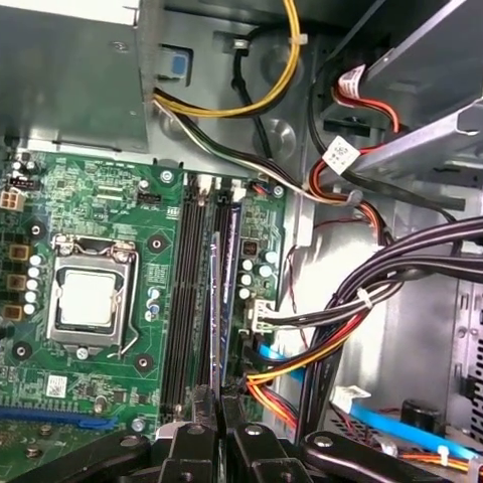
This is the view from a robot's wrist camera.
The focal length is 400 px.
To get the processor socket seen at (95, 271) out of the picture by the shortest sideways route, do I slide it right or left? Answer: left
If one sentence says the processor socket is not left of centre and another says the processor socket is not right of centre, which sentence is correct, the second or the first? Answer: the second
